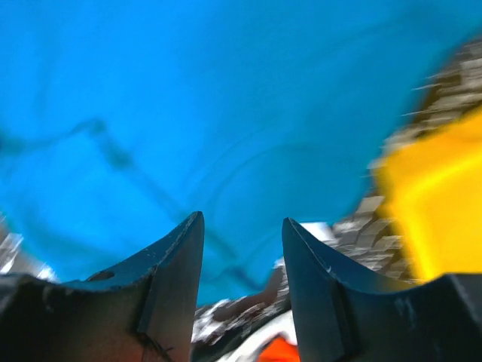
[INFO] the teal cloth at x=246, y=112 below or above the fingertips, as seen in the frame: Above
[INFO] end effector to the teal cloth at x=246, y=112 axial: 99 mm
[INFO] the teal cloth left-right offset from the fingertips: Right by 4 mm
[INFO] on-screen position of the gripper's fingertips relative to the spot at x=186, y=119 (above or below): Below
